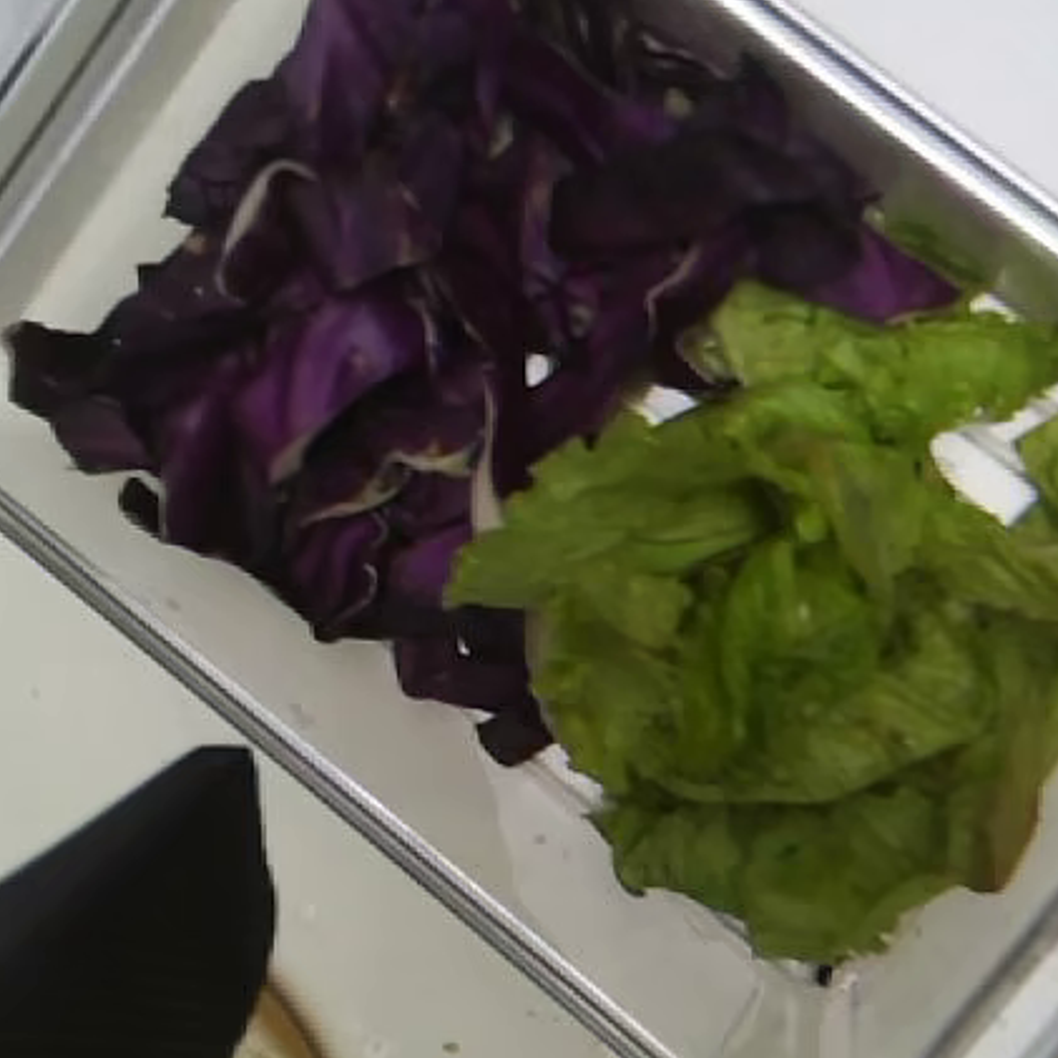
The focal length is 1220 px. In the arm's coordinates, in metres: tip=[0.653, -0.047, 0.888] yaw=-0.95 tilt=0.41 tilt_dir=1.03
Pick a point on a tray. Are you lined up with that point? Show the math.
Tray: at (692, 1019)
Where the gripper would land: (755, 732)
Error right in the image ≈ -0.017 m
Error up in the image ≈ -0.064 m
Image right, in the arm's axes = (cos(yaw), sin(yaw)) = (cos(-0.95), sin(-0.95)) = (0.582, -0.813)
Image up, in the arm's axes = (-sin(yaw), cos(yaw)) = (0.813, 0.582)
Move = error right × image right + error up × image up = -0.017 × (0.582, -0.813) + (-0.064) × (0.813, 0.582) = (-0.062, -0.023) m
Goal = tip + move = (0.653, -0.047) + (-0.062, -0.023) = (0.591, -0.070) m
Distance to move = √((-0.062)² + (-0.023)²) = 0.066 m
Lined up (within 0.02 m)? 0.066 ≥ 0.02, so no
